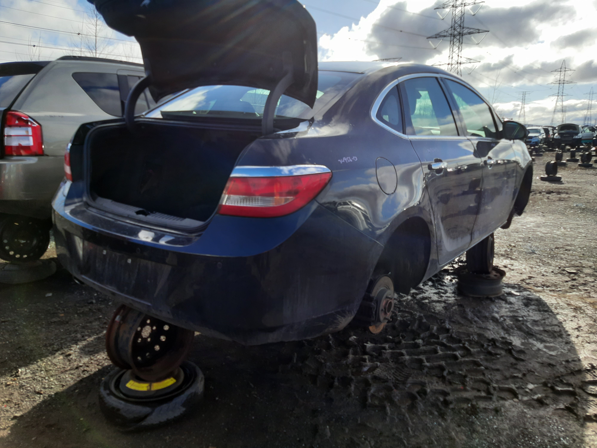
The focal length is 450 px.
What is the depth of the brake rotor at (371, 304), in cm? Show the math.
Edges: (390, 279), (368, 328)
True size ≈ 28.9 cm
Size in pixels = √((390 - 368)² + (328 - 279)²) = 54 px
Distance from the camera = focal length · true size / size in pixels = 450 · 28.9 / 54 = 240.8 cm
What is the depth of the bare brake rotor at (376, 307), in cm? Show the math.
Edges: (390, 278), (368, 328)
True size ≈ 28.9 cm
Size in pixels = √((390 - 368)² + (328 - 278)²) = 55 px
Distance from the camera = focal length · true size / size in pixels = 450 · 28.9 / 55 = 236.5 cm
